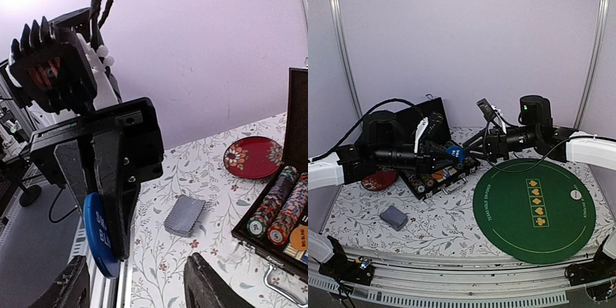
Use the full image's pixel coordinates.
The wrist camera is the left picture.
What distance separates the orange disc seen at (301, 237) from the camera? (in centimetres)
~27.3 cm
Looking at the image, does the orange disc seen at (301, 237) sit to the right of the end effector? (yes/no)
Yes
